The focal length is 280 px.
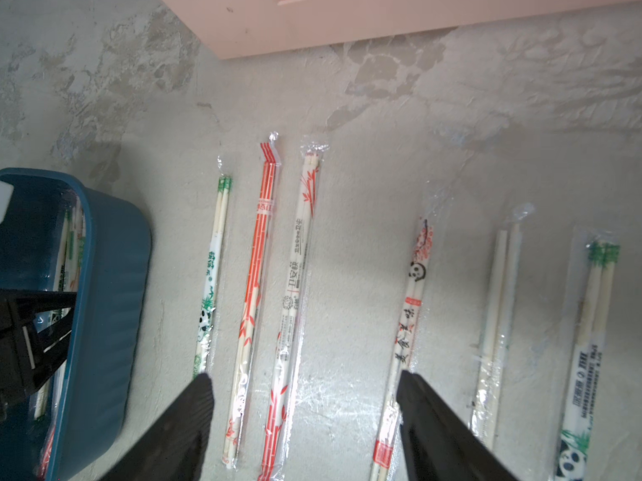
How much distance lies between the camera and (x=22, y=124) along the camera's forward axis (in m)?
0.339

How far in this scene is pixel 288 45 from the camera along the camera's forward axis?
22.2 cm

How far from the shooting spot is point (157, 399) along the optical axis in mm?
247

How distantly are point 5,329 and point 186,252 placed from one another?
0.392ft

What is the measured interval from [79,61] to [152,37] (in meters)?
0.115

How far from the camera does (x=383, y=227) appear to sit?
0.202 meters

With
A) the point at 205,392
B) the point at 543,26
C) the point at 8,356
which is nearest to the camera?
the point at 205,392

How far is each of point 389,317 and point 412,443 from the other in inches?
4.23

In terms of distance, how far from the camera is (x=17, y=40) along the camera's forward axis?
1.172 ft

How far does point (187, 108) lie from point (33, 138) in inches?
9.45

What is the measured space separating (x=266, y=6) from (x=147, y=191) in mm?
187

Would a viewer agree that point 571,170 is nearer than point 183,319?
Yes

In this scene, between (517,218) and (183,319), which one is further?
(183,319)

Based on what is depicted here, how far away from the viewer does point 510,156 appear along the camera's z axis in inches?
7.21

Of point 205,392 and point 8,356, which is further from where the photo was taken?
point 8,356

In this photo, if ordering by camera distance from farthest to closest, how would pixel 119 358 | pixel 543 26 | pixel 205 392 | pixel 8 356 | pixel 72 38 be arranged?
pixel 72 38 → pixel 119 358 → pixel 543 26 → pixel 8 356 → pixel 205 392

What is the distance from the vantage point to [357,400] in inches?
7.81

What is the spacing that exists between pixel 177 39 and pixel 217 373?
29.9cm

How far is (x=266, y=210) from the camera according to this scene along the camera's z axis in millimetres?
227

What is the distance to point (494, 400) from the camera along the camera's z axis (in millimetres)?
174

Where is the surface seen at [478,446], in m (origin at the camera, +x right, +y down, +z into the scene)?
(0.037, 0.045, 0.069)

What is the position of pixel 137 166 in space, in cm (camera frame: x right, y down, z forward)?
(-18.6, -6.9, 27.5)

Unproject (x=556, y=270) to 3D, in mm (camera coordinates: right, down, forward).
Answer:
(137, 16, 172)
